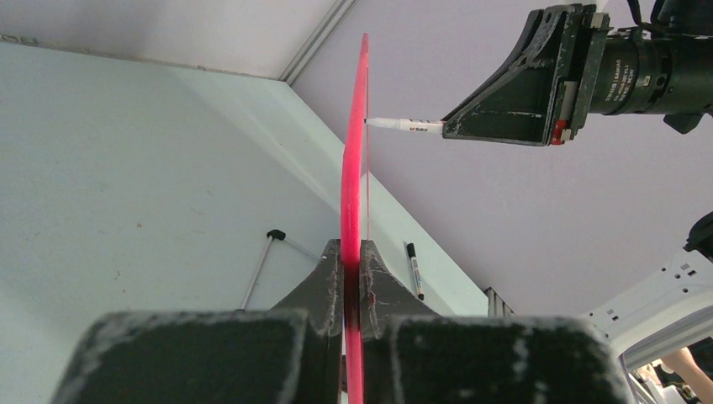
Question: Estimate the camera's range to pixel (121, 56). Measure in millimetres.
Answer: 519 mm

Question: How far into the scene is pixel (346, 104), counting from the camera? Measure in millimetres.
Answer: 893 mm

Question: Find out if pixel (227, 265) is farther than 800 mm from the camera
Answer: No

